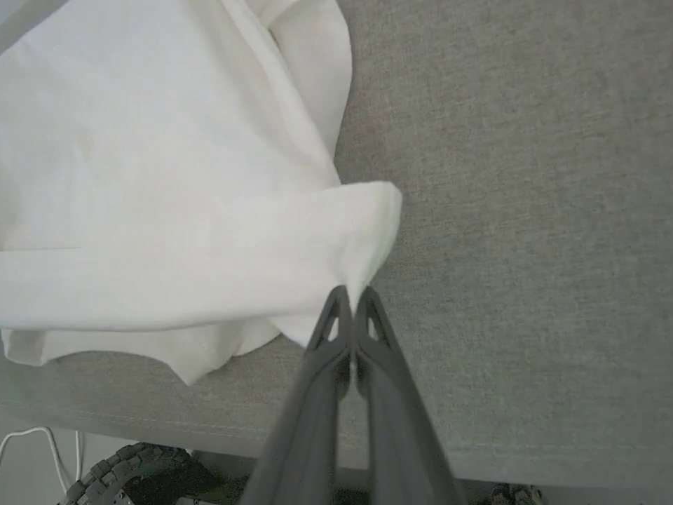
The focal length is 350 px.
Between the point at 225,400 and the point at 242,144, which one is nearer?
the point at 242,144

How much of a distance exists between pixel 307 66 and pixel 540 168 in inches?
4.35

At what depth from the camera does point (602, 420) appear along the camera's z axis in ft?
0.374

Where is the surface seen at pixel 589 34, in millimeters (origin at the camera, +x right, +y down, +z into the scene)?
(93, -81, 119)

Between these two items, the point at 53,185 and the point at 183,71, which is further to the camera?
the point at 53,185

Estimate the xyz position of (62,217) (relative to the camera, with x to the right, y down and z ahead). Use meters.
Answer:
(-0.169, -0.021, 0.218)

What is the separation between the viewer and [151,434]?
21.5 centimetres

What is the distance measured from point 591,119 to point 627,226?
0.130ft

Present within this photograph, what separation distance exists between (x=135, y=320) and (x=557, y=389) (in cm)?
18.7

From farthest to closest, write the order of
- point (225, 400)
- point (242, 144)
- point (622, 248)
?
point (225, 400)
point (242, 144)
point (622, 248)

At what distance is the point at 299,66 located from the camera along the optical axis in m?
0.160

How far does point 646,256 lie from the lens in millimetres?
107

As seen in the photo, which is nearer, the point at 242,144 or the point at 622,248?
the point at 622,248

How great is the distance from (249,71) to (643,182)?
0.160 m

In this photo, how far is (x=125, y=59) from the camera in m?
0.192

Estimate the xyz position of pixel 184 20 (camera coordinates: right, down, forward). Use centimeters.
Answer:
(-7.3, -11.1, 16.6)

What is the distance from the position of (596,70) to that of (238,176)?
0.148 metres

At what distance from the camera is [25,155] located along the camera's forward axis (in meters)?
0.232

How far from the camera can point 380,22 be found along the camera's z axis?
0.510 ft

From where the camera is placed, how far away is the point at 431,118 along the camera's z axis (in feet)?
0.458

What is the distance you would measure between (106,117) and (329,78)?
0.445 ft

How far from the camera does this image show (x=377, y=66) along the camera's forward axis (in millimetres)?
153

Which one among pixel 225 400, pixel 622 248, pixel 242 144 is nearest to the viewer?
pixel 622 248
